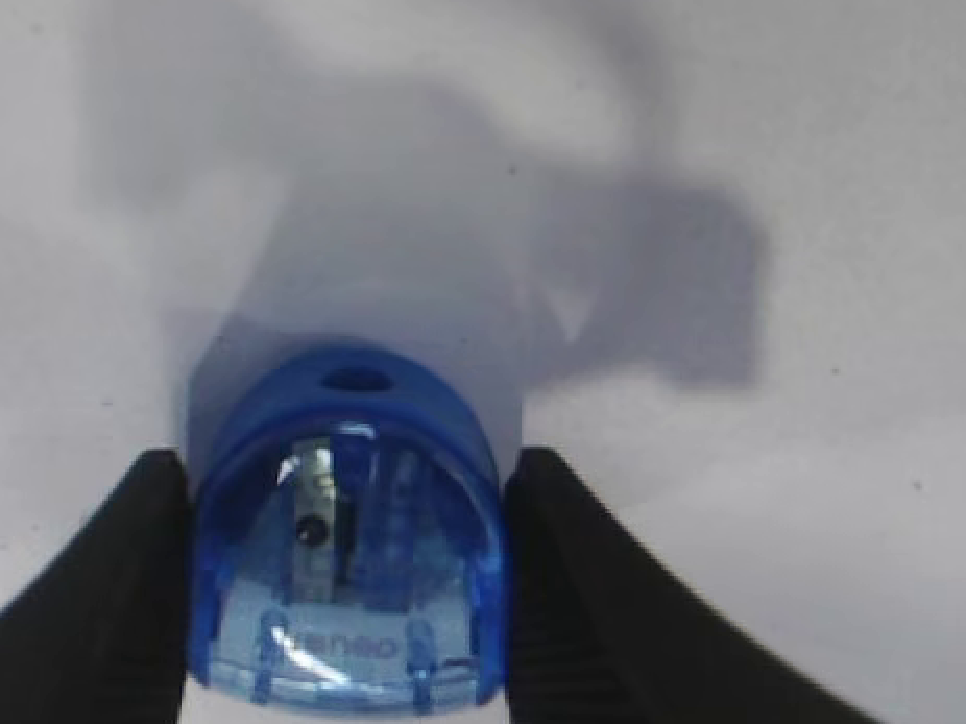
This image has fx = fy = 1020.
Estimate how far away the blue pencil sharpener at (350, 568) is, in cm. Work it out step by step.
Real size ~ 4.2 cm
Endpoints: (343, 711), (363, 349)
Size in pixels = sqrt((363 - 343)**2 + (711 - 349)**2) = 363 px
Depth = focal length * real size / size in pixels = 1020 * 4.2 / 363 = 11.8 cm
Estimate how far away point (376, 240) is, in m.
0.12
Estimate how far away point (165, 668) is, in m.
0.10
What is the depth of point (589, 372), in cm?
12.4
